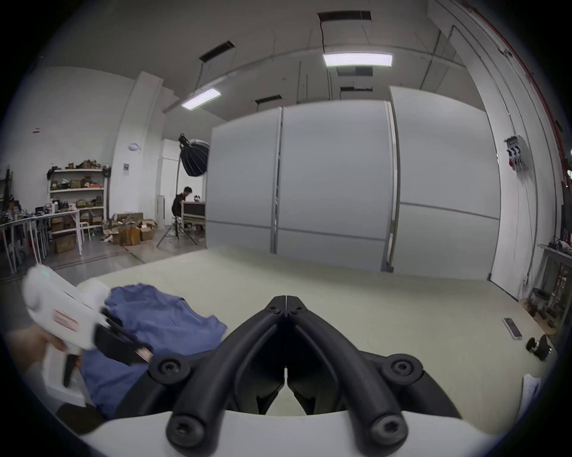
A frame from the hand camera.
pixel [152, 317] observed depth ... 1.2 ft
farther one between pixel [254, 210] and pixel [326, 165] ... Pixel [254, 210]
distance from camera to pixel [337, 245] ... 4.5 ft
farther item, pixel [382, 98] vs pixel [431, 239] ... Pixel [382, 98]
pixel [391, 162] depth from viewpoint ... 3.6 ft
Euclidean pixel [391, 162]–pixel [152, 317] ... 5.4 ft
